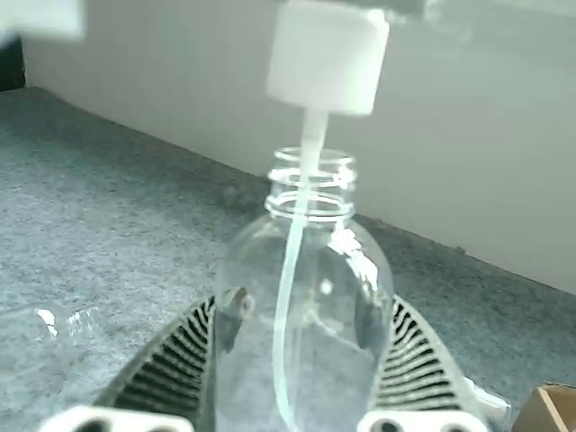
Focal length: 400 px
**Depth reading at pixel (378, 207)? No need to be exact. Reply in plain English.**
I'd estimate 19 inches.

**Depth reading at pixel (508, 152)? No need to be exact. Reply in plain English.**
I'd estimate 16 inches.

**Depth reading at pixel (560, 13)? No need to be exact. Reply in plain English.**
I'd estimate 13 inches.

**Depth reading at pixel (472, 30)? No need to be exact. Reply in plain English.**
I'd estimate 15 inches.

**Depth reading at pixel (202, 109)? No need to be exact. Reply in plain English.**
I'd estimate 21 inches.

